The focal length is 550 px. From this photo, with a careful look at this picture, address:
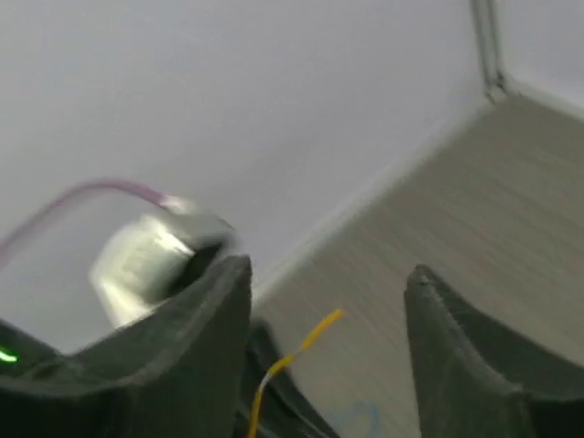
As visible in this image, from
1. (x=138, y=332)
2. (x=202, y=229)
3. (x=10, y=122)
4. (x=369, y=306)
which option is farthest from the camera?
(x=369, y=306)

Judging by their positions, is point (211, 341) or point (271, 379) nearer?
point (211, 341)

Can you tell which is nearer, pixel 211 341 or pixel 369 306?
pixel 211 341

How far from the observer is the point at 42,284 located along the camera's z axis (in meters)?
0.68

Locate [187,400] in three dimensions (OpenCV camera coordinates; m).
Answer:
(-0.016, 0.029, 0.089)

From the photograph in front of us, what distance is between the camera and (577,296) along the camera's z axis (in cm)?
60.5

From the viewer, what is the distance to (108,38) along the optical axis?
1.892 ft

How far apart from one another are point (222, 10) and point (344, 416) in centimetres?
48.2

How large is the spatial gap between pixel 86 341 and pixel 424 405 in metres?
0.72

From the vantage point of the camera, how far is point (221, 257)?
26.7cm

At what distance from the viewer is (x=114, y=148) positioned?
0.64 meters

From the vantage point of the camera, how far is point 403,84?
2.636 feet

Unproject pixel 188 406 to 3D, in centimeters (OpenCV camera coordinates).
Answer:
(-1.6, 3.0, 8.9)

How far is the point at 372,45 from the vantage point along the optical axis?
74.2cm

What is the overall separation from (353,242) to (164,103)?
325 millimetres

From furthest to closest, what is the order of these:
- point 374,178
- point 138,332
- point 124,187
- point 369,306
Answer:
point 374,178
point 369,306
point 124,187
point 138,332

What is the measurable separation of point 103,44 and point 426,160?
487 mm

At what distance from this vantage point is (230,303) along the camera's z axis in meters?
0.12

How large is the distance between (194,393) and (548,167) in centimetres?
75.0

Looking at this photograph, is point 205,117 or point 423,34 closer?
point 205,117

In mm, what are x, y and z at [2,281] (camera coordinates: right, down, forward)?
(-330, 71, 653)

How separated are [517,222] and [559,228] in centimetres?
5.3

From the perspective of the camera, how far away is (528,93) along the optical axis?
0.84 meters
